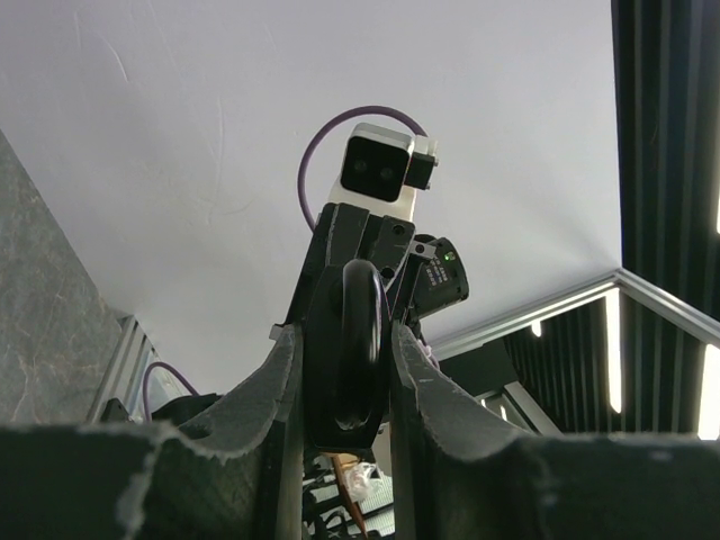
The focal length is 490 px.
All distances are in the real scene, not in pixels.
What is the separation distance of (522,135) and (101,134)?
2.208 feet

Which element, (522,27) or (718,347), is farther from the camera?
(718,347)

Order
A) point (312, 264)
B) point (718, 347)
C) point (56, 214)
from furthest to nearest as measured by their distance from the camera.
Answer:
1. point (718, 347)
2. point (56, 214)
3. point (312, 264)

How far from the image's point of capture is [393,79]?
75.9 centimetres

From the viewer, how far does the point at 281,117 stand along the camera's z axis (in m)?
0.746

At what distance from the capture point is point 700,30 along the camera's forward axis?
196.0 cm

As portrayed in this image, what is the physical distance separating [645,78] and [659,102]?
147 mm

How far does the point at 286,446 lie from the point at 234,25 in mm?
725

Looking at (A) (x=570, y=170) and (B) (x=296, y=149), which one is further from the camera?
(A) (x=570, y=170)

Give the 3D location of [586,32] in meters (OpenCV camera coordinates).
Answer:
(0.372, -0.390, 0.796)

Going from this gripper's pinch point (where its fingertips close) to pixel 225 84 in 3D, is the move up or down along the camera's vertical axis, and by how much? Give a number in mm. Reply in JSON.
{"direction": "up", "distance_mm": 289}

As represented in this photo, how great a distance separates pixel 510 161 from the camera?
2.837 feet

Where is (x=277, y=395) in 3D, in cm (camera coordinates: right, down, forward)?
(-1.5, 2.3, 8.9)

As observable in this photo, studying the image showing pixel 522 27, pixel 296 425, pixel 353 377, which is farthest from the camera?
pixel 522 27

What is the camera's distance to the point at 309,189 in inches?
31.65

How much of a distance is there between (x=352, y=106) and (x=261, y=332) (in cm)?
42.8

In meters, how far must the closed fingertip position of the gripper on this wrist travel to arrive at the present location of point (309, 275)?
0.169

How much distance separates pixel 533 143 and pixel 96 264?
760 millimetres

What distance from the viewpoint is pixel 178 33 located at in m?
0.669

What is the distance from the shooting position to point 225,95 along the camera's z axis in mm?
715

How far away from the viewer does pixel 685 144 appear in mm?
2211

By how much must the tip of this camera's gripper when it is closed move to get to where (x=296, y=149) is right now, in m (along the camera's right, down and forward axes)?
(-0.098, -0.210, 0.621)

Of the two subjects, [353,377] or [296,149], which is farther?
[296,149]

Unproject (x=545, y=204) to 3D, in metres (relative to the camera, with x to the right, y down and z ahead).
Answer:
(0.349, -0.124, 0.919)

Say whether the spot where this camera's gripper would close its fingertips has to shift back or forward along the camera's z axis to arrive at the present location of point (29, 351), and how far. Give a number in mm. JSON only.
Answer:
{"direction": "forward", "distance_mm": 373}

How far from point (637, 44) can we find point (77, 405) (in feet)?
8.822

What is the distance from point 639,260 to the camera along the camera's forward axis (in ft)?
8.971
